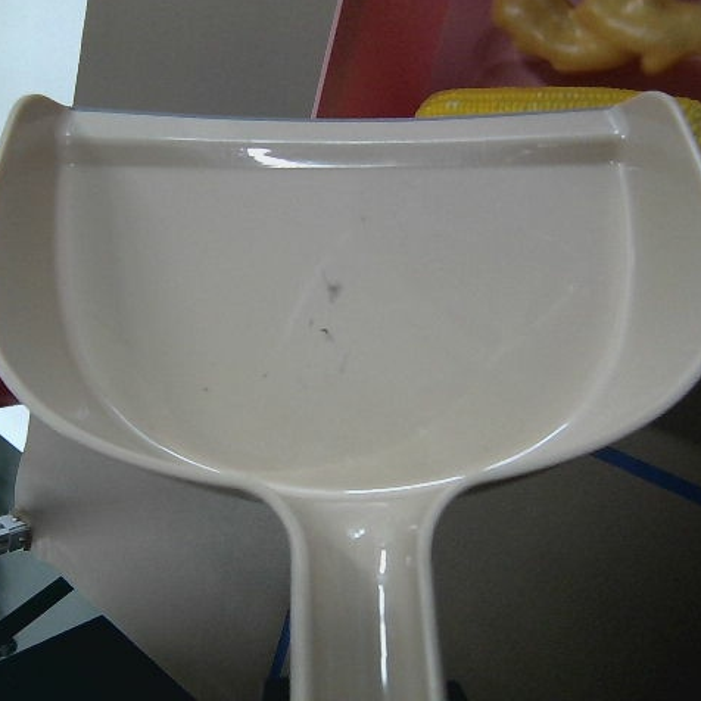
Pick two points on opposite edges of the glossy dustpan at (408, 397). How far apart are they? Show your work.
Actual size ≈ 17.6 cm
Edges: (20, 398), (681, 397)
Apparent size = √((681 − 20)² + (398 − 397)²) = 661 px
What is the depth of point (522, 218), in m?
0.24
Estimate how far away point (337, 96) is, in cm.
39.4
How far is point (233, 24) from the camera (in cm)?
54.7
